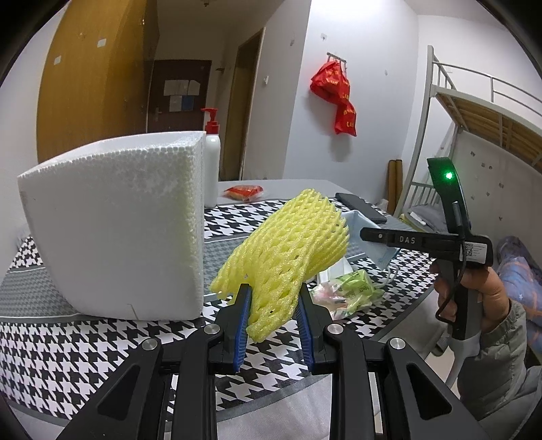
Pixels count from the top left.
1. please estimate depth for the spot at pixel <360, 343>
Tell me briefly.
6.6 cm from the camera.
2. Is the spot at pixel <353, 190> further away from the camera than the spot at pixel <116, 263>?
Yep.
3. If I'm looking through this camera, how far away is the spot at pixel <387, 192>? Tell me briefly.
The spot at pixel <387, 192> sits about 224.6 cm away.
4. From the camera's point of view, which is nearer: the spot at pixel <243, 75> or the spot at pixel <289, 313>? Tell me briefly.
The nearer one is the spot at pixel <289, 313>.
5. How far is the spot at pixel <402, 336> from where the picture was taken? Tell me briefly.
Around 19.2 cm.
